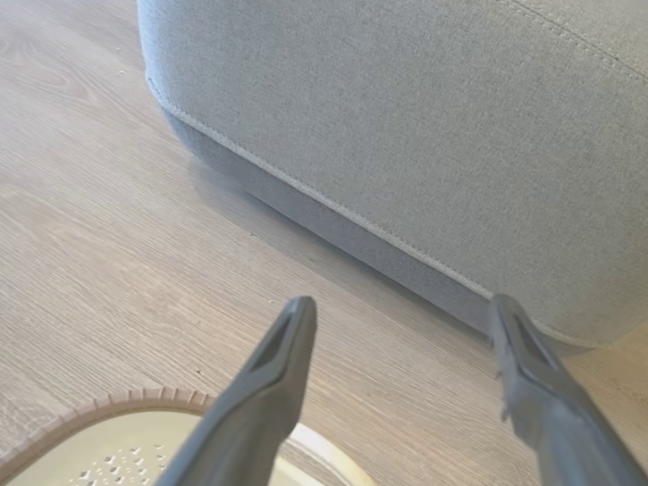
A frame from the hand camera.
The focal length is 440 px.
I need the depth offset of the spot at (140, 345) relative to the spot at (513, 175), please.
a: 4.2 inches
b: 7.4 inches
-> a
I need the depth offset of the spot at (509, 466) relative to the spot at (641, 28), please.
a: 8.4 inches
b: 13.1 inches
c: 20.5 inches
d: 5.4 inches
-> d
I need the depth offset of the spot at (324, 111) relative to the spot at (173, 414), please.
a: 5.4 inches
b: 2.5 inches
-> a
Is the separation between the spot at (625, 120) and the camera under 20 inches?
a: No
b: Yes
-> b
